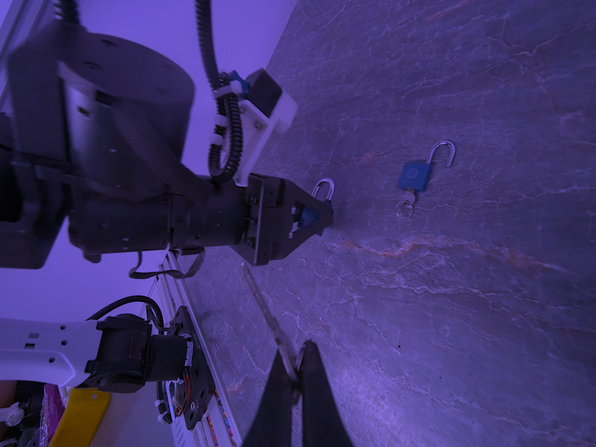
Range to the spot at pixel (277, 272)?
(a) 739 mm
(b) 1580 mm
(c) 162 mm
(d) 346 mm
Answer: (d)
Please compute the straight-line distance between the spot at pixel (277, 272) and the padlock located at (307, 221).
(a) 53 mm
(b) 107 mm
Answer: (b)
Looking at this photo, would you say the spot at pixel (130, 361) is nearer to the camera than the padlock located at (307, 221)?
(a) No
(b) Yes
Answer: (a)
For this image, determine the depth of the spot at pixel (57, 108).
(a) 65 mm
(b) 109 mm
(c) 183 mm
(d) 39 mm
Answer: (b)
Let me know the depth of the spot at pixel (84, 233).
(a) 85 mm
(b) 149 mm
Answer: (b)
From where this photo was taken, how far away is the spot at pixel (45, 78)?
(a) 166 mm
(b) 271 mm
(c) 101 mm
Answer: (c)
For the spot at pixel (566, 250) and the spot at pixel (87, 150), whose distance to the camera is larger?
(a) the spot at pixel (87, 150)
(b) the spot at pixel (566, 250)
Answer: (b)
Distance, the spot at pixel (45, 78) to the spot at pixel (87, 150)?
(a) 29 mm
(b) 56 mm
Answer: (a)
